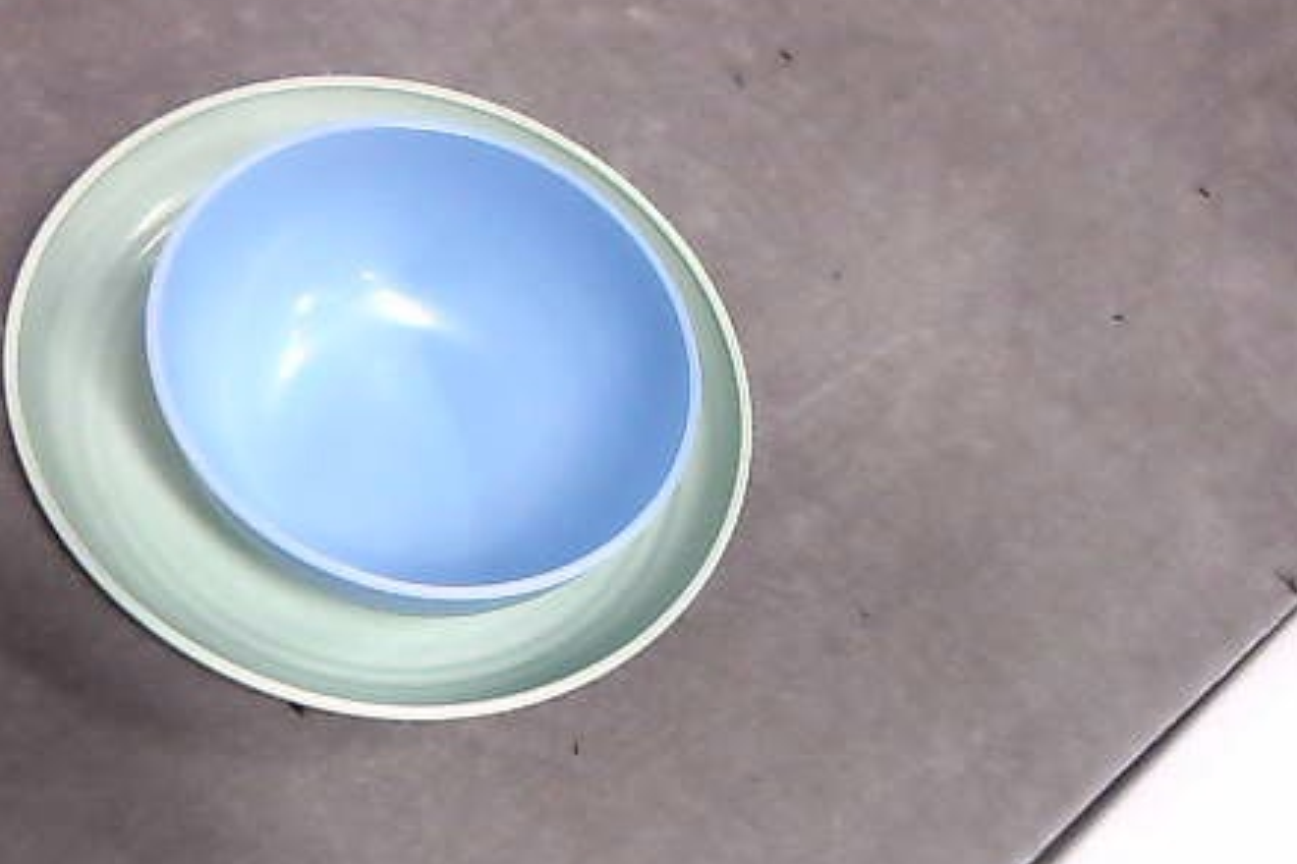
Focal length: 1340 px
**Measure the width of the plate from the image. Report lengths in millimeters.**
roughly 202 millimetres

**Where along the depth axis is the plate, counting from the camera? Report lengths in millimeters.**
roughly 348 millimetres

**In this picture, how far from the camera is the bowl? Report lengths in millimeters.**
roughly 388 millimetres

